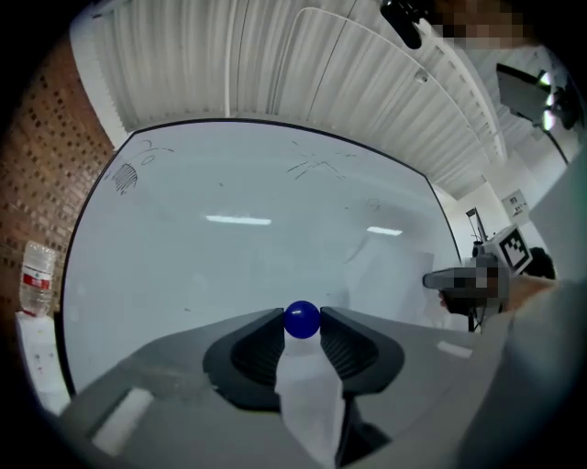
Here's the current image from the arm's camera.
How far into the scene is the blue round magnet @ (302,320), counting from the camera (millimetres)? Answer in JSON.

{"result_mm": 89}

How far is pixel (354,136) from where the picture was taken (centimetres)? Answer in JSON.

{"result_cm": 128.4}

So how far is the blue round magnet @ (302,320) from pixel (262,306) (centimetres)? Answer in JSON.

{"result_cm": 9.3}

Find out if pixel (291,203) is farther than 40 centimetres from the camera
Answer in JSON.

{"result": false}

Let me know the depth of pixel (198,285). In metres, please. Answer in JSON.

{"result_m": 0.155}

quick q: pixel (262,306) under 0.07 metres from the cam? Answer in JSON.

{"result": false}

